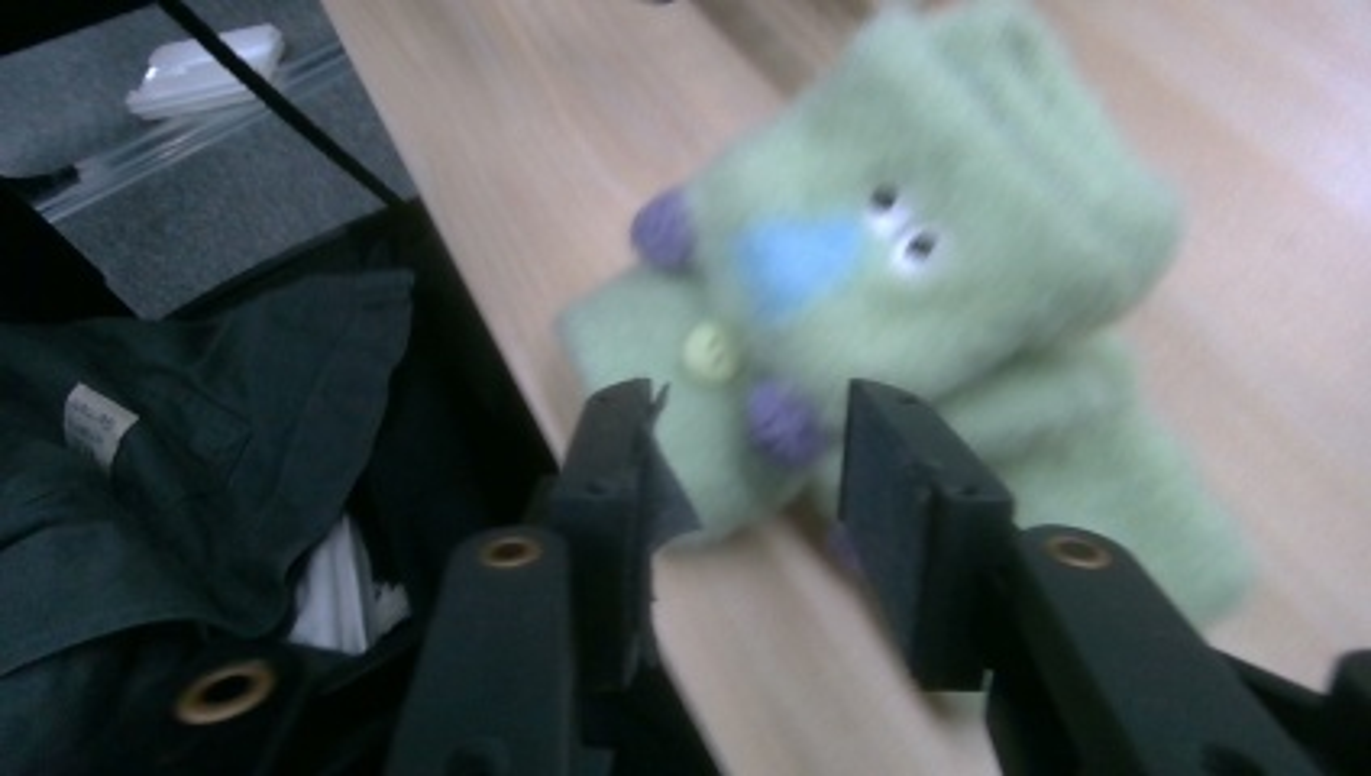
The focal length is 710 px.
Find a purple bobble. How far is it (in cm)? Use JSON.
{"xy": [658, 231], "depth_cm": 13.6}
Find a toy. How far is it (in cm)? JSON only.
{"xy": [916, 240], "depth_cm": 12.1}
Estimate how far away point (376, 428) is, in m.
0.255
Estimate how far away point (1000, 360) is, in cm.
12.1
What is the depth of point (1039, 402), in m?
0.124
